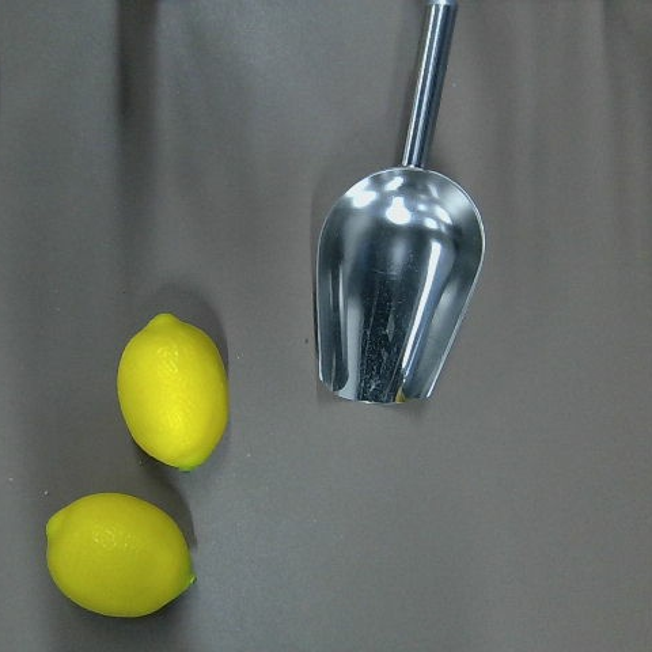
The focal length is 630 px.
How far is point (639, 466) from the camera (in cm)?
41.1
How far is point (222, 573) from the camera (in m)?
0.41
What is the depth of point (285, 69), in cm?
40.3
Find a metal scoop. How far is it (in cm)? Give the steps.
Pixel: (400, 250)
Edge pixels: (355, 184), (480, 226)
Span in the image = √((480 - 355)² + (226 - 184)²) = 132 px
Physical span ≈ 7.7 cm
Distance from the camera = focal length × physical span / span in the image = 630 × 7.7 / 132 = 36.8 cm
